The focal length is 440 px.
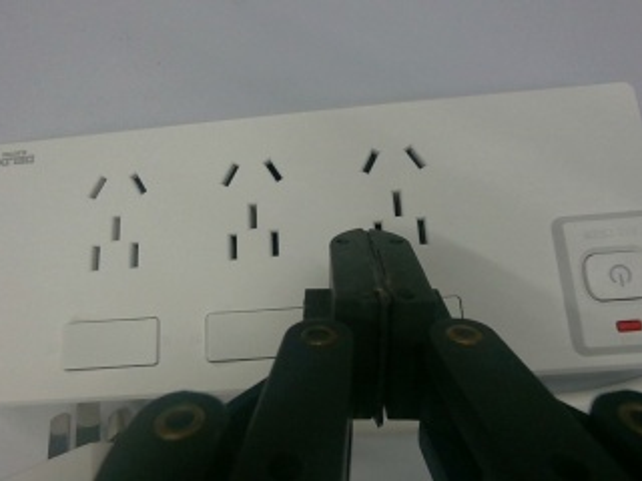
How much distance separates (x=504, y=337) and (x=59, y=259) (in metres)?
0.14

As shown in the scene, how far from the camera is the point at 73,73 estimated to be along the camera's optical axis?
18.2 cm

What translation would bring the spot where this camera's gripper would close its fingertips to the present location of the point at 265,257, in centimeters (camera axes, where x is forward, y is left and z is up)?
(1.9, 2.7, 0.1)

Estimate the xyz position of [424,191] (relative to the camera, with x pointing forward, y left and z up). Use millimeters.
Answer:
(130, -31, 15)

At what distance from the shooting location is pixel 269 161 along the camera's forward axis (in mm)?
138

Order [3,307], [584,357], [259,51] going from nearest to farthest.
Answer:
[584,357] < [3,307] < [259,51]

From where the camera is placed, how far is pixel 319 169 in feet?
0.45

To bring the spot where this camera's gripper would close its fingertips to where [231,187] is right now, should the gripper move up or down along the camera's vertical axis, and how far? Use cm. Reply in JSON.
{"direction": "up", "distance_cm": 2.3}

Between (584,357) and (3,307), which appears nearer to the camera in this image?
(584,357)

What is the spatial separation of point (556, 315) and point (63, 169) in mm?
159

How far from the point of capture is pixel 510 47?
0.540ft

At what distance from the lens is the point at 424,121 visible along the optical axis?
0.443 feet

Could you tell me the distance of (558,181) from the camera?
0.13m

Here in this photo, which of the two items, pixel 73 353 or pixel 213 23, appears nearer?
pixel 73 353

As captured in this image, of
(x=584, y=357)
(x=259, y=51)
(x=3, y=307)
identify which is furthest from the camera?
(x=259, y=51)

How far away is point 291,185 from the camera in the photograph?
0.14 m

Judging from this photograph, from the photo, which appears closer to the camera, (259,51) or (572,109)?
(572,109)

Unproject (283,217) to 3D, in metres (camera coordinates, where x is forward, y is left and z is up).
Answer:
(0.133, 0.011, 0.007)

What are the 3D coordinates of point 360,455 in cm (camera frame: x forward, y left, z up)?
(13.9, -1.3, -6.9)

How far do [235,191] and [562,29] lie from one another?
13.9cm

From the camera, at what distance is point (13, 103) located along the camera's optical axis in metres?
0.18

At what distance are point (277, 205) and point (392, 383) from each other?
0.241ft

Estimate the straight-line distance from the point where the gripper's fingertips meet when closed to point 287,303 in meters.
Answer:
0.03

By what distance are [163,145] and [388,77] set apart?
0.285 ft

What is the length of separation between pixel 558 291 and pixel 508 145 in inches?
1.79

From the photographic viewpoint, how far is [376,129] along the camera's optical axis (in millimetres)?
136

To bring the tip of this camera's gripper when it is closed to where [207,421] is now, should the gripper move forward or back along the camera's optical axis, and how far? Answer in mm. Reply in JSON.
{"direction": "back", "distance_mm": 56}
